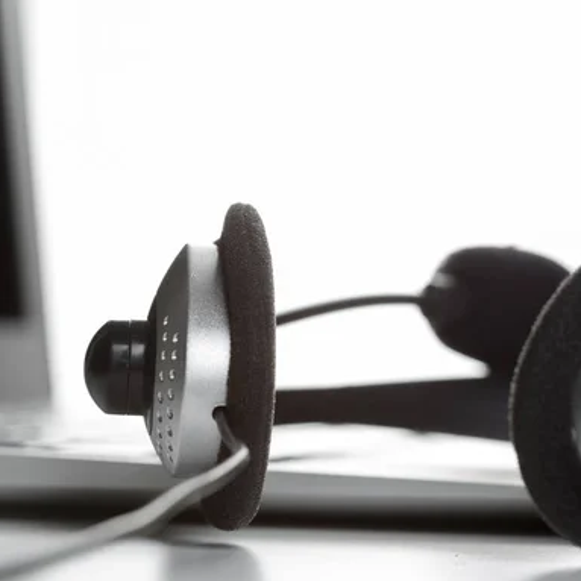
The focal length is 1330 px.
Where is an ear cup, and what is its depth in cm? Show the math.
Location: (248, 360)
Opposite edges: (238, 527), (248, 205)
Span in the image = sqrt((248 - 238)^2 + (527 - 205)^2) = 322 px
Actual span: about 5.5 cm
Depth = focal length * actual span / span in the image = 1330 * 5.5 / 322 = 22.7 cm
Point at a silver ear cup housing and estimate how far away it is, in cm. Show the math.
Location: (190, 363)
Opposite edges: (184, 475), (193, 244)
Span in the image = sqrt((193 - 184)^2 + (475 - 244)^2) = 231 px
Actual span: about 4.0 cm
Depth = focal length * actual span / span in the image = 1330 * 4.0 / 231 = 23.0 cm
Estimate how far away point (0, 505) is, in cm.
26.5
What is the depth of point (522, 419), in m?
0.220
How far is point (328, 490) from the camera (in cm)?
25.1
